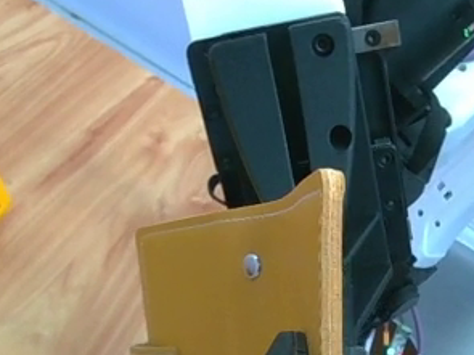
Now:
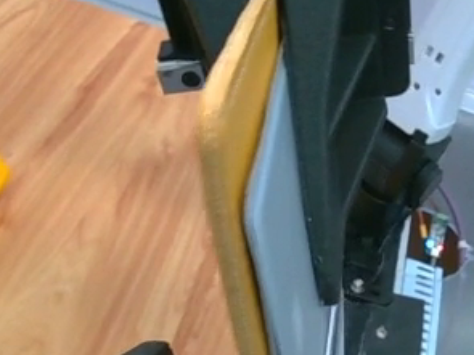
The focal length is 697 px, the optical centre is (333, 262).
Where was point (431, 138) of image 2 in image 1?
[419, 263]
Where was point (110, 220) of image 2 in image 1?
[96, 270]
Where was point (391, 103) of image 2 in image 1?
hidden
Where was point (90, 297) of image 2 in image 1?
[66, 346]
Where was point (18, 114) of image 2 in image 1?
[24, 143]
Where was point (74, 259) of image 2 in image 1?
[56, 303]
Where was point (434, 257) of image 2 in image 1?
out of view
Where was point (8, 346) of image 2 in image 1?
out of view
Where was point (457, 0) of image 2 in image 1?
out of view
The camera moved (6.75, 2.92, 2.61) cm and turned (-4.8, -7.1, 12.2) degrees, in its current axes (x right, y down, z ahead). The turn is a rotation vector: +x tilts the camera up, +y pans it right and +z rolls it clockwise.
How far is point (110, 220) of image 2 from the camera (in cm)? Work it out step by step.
Match in image 1: (96, 270)
Lens distortion: small
With the camera's turn undone = (96, 270) rotated by (4.8, 7.1, -12.2) degrees = (189, 252)
Disparity in x = 189 − 110 = 79 px
Pixels from centre = 189 − 333 = -144 px
Depth = (focal length × move right − pixels from centre × move ahead) ÷ disparity = (697 × 6.75 − (-144) × 2.61) ÷ 79 = (4704.75 − (-375.84)) ÷ 79 = 5080.59 ÷ 79 = 64.3 cm
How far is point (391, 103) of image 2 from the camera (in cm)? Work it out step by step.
Match in image 1: hidden, so can't triangulate
Depth ≈ 58.6 cm
